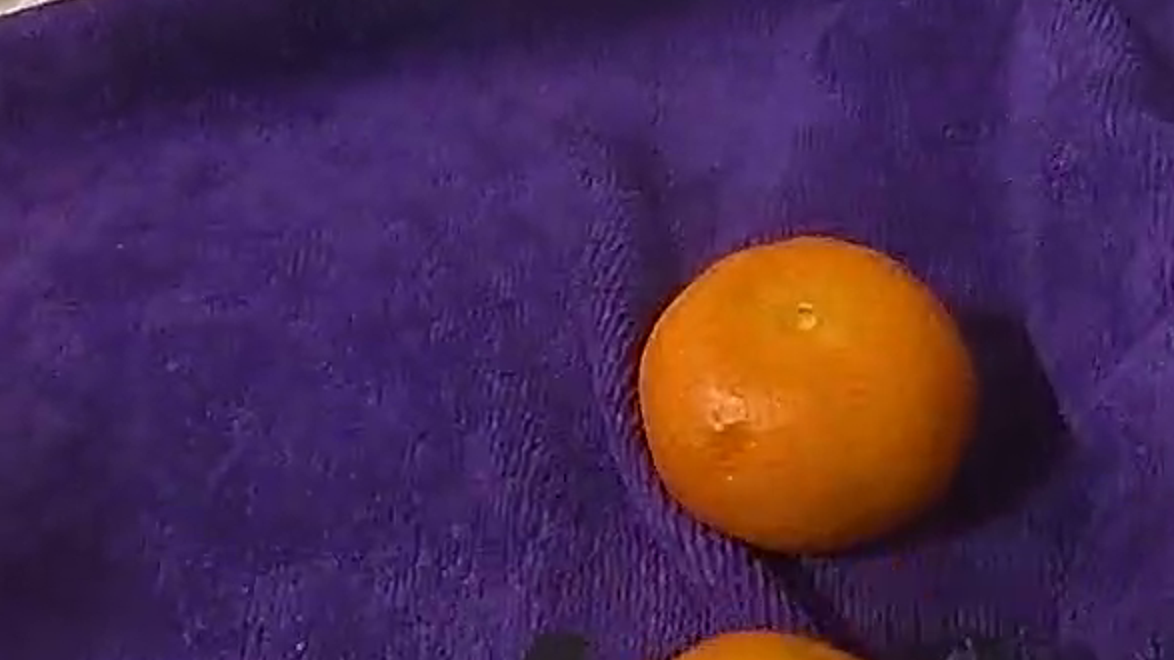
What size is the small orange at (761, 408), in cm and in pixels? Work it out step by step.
Actual size ≈ 4.0 cm
Edges: (646, 437), (968, 356)
Apparent size = √((968 − 646)² + (437 − 356)²) = 332 px
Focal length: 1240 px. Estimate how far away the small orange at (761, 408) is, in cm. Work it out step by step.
Depth = focal length × actual size / apparent size = 1240 × 4.0 / 332 = 14.9 cm
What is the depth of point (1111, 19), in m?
0.175
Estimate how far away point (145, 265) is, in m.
0.213
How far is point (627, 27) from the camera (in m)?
0.226
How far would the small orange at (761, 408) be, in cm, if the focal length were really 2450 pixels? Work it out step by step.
Depth = focal length × actual size / apparent size = 2450 × 4.0 / 332 = 29.5 cm
